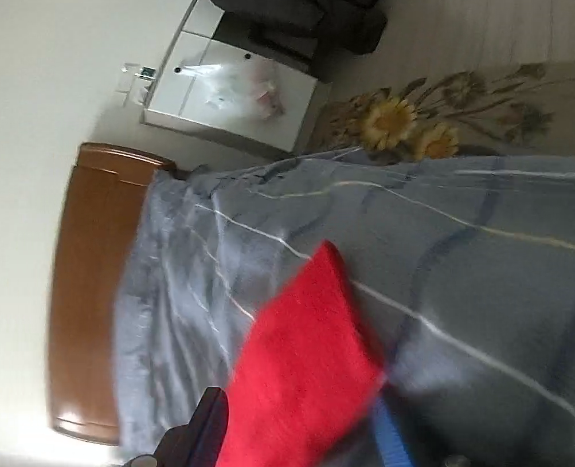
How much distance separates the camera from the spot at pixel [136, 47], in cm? It's about 162.5 cm away.
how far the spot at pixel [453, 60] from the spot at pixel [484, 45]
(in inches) That's roughly 4.5 in.
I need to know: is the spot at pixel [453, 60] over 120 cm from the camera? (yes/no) no
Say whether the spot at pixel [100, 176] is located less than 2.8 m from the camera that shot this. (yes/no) yes
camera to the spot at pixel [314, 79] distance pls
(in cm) 153.2 cm, roughly.
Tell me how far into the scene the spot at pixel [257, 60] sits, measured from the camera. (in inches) Depth: 54.3 in.
